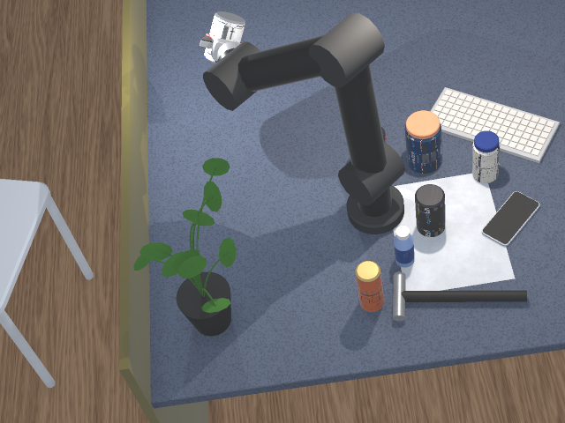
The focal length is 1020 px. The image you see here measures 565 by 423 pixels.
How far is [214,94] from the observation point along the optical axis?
7.141 ft

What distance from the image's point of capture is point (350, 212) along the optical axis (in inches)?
92.75

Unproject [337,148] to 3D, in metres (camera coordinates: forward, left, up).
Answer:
(2.520, -0.137, 0.156)

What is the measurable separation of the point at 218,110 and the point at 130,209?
1.596 feet

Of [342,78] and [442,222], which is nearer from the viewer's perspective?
[342,78]

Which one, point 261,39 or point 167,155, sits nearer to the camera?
point 167,155

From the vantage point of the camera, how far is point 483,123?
2.479m

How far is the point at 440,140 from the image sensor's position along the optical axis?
2363 mm

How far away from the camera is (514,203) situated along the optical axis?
234.0cm

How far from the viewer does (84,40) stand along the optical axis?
12.753 feet

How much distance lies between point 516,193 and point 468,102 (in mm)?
295

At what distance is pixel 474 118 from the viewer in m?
2.492

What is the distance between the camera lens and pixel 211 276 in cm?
222.0

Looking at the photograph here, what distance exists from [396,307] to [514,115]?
0.611 meters

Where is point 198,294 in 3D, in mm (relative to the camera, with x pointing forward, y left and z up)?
(2197, 182, -180)

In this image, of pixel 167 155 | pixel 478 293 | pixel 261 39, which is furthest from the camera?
pixel 261 39

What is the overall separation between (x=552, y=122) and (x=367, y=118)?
598 mm
